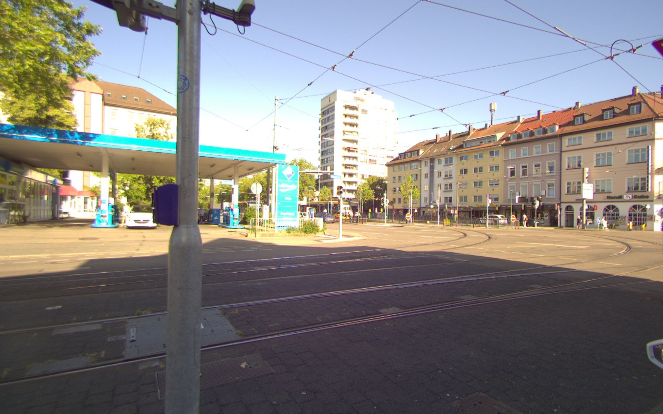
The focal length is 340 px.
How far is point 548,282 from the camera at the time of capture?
22.0 feet

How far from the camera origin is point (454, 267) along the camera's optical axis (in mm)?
8249

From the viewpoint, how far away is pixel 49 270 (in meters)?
7.11

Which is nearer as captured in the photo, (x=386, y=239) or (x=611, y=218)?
(x=386, y=239)

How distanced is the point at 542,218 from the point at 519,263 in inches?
2222

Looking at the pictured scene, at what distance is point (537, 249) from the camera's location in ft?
41.5

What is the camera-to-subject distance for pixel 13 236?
1430cm

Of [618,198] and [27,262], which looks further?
[618,198]

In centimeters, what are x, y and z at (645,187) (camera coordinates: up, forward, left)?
(287, 4541, -4160)

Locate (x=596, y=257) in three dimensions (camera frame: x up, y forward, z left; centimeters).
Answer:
(-145, 1062, -821)

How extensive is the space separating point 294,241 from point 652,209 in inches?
2072

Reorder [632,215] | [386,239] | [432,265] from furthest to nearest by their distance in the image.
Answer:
[632,215]
[386,239]
[432,265]

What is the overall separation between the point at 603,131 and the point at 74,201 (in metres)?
75.1

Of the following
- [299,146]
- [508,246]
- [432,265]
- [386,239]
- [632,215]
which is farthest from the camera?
[632,215]

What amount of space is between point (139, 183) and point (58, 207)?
328 inches

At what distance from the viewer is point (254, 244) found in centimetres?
1395

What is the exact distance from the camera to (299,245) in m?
13.8

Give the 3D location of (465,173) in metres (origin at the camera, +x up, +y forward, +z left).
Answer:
(7.28, 70.35, -27.19)

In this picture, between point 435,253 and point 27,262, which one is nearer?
point 27,262

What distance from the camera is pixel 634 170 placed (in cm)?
4656

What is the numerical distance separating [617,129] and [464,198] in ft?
89.1

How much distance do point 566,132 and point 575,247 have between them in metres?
50.2

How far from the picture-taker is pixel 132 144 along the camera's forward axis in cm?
1951
